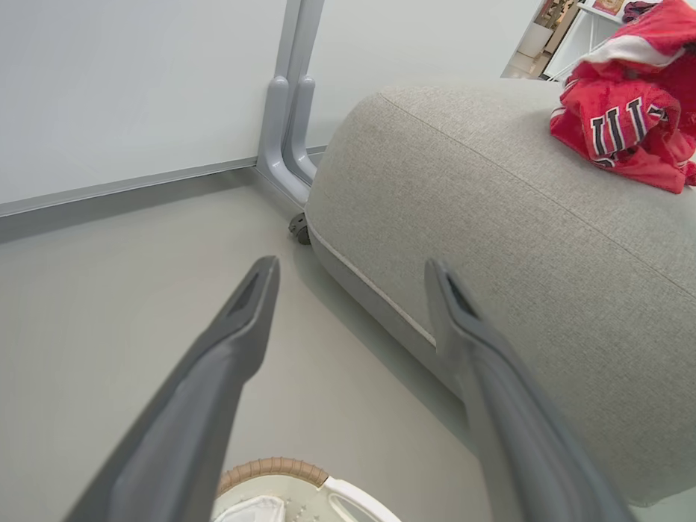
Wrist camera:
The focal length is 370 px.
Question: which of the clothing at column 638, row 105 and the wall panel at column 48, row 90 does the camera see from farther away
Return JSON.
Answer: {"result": "wall panel"}

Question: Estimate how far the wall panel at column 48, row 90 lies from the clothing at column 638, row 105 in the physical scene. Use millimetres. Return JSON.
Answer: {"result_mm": 657}

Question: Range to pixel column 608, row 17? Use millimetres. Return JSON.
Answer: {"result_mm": 3291}

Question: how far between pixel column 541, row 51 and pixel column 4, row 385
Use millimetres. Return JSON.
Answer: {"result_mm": 4881}

